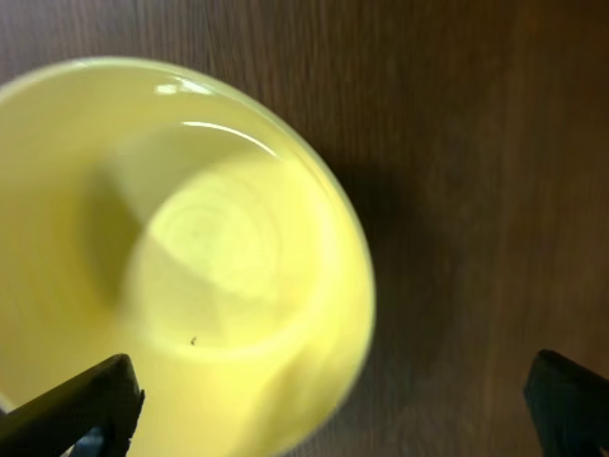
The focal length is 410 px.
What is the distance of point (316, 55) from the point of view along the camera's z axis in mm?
140

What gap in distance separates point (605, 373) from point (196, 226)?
17.4cm

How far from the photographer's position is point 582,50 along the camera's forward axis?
0.130 metres

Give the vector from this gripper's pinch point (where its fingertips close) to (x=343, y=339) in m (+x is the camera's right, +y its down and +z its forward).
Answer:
(0.007, 0.004, 0.047)

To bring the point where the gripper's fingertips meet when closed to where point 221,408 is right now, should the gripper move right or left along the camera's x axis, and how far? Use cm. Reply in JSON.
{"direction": "left", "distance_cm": 3.6}

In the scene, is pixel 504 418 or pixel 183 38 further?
pixel 504 418

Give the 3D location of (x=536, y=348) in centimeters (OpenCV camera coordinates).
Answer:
(9.3, 4.8, 15.8)

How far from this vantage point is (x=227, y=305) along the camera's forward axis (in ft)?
0.538

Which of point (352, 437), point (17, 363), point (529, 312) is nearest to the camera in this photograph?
point (17, 363)

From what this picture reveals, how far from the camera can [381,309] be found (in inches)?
6.35

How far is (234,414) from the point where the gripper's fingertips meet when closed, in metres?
0.069

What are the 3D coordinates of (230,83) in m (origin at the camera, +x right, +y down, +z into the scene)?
(-0.026, -0.051, 0.146)

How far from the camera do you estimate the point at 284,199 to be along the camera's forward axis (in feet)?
0.497

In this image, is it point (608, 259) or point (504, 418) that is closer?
point (608, 259)

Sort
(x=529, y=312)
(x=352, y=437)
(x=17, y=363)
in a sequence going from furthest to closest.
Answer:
(x=352, y=437), (x=529, y=312), (x=17, y=363)

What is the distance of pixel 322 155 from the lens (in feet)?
0.486

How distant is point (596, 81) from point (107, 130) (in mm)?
164

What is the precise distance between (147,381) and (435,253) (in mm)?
115

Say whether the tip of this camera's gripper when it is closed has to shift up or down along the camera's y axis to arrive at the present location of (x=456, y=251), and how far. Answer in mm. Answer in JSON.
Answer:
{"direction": "up", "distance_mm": 25}

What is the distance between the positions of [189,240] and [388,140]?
0.273ft

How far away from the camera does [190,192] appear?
15.5cm

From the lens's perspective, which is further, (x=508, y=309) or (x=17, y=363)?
(x=508, y=309)

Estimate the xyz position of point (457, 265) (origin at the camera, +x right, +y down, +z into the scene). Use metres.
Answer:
(0.058, 0.014, 0.153)

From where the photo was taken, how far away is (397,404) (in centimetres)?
17.1

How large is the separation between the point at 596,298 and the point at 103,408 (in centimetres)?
16.7

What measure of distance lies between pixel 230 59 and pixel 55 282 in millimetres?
95

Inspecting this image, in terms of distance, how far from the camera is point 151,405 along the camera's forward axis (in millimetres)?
145
